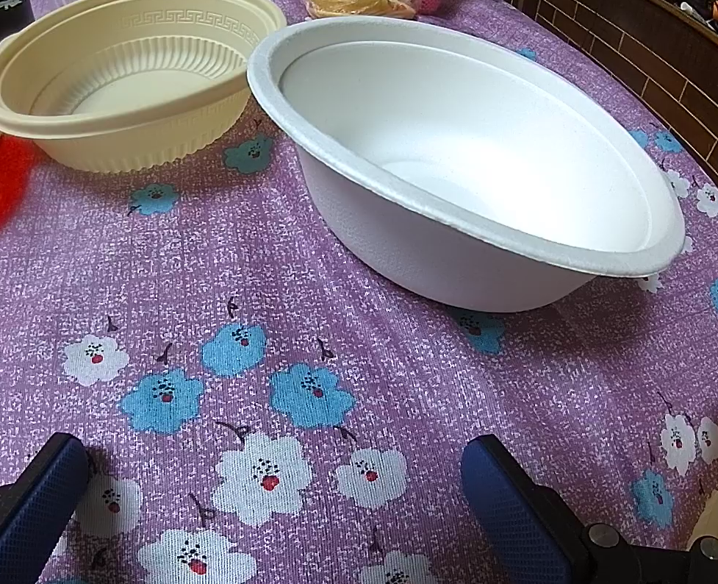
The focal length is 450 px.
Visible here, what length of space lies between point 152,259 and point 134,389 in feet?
0.17

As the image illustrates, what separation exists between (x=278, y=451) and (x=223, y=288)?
59 mm

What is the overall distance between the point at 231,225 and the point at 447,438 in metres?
0.11

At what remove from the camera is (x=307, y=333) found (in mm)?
138

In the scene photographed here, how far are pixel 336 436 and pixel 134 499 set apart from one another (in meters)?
0.06

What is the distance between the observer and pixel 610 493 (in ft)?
0.38

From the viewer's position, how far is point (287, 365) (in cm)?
13.0

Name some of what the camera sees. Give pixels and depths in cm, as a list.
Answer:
- cream bowl [127, 79]: 21.5 cm

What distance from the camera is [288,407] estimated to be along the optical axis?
0.12 metres

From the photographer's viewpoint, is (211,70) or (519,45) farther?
(519,45)

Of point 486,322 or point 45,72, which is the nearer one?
point 486,322

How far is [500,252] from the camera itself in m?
0.10

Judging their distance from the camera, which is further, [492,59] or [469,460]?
[492,59]

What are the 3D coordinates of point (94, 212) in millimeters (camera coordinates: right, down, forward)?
(-106, -34, 159)

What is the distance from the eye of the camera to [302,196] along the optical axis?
0.18 m

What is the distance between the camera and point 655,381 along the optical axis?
14.6 cm

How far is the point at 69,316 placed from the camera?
12.8cm

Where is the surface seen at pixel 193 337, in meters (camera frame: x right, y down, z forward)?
(-0.050, 0.014, 0.131)
